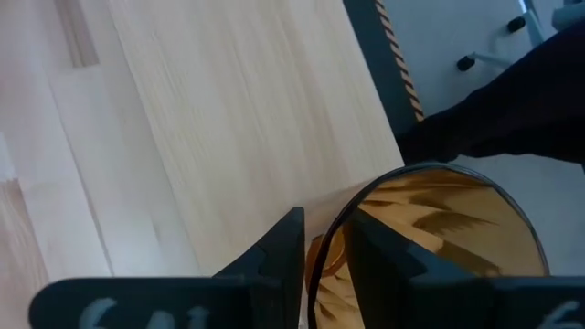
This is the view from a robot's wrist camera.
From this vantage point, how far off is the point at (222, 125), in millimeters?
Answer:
240mm
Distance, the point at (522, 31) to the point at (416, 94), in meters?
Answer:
0.703m
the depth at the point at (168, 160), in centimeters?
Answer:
23.0cm
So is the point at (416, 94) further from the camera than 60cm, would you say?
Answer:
yes
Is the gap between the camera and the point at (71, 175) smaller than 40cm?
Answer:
yes
